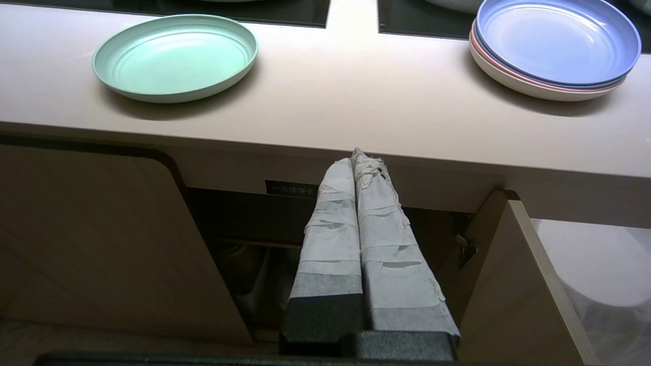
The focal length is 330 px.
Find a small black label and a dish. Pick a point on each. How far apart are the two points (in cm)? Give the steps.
Small black label: at (292, 188), depth ~ 40.6 cm
Dish: at (175, 56), depth ~ 43.2 cm
Difference in the image plane ~ 23.5 cm
Depth difference = 43.2 - 40.6 = 2.6 cm
Total distance = sqrt(difference in the image plane**2 + depth difference**2) = sqrt(23.5**2 + 2.6**2) = 23.6 cm
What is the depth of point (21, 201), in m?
0.45
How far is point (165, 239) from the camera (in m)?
0.51
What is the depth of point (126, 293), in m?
0.72
